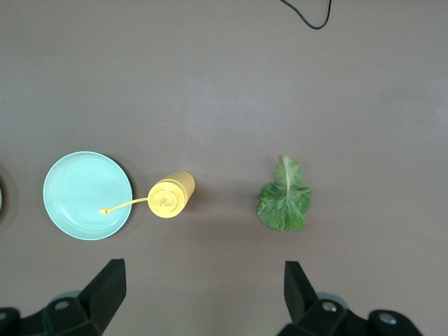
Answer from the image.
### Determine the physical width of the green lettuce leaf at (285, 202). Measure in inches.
4.2 inches

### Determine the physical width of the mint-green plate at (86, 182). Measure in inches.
7.7 inches

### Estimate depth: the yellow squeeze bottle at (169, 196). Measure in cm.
43.7 centimeters

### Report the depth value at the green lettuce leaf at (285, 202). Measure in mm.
594 millimeters

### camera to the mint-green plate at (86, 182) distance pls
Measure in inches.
23.9 inches

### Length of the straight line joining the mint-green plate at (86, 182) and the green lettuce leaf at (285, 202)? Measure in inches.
17.6 inches

